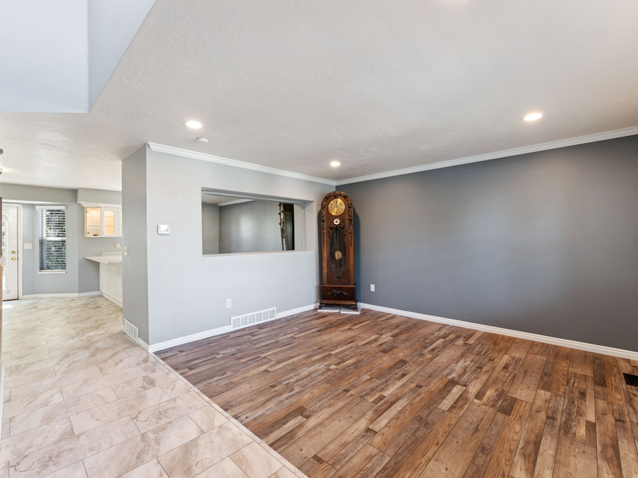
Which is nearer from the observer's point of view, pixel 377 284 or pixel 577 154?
pixel 577 154

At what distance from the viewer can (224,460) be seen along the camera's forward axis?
166 centimetres

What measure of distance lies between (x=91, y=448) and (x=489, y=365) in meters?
3.16

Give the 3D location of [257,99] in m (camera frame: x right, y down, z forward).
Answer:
(-0.46, -1.05, 2.21)

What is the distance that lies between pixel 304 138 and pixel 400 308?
302cm

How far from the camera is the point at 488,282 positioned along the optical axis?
12.3ft

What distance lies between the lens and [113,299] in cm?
577

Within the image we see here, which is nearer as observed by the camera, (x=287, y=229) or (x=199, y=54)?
(x=199, y=54)

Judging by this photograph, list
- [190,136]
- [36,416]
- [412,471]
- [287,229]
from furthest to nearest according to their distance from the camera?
[287,229] > [190,136] > [36,416] > [412,471]

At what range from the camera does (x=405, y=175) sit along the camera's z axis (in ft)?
14.7

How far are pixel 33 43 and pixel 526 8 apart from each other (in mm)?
3604

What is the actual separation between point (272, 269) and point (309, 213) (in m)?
1.25

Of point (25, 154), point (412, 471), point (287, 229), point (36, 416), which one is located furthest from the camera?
point (287, 229)

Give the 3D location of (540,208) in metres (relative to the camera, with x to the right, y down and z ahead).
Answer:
(2.60, -0.36, 3.37)

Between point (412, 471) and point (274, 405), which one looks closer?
point (412, 471)

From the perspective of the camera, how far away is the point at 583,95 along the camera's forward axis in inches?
84.0

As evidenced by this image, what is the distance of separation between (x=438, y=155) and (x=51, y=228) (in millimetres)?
7723

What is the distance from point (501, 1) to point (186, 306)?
3.76 meters

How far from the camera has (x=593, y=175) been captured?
3.05 meters

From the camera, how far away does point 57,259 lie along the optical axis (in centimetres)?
631

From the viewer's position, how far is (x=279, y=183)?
4522 mm

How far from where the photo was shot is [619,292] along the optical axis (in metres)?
2.92

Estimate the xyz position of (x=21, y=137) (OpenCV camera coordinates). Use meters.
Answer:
(-2.94, -1.01, 2.95)
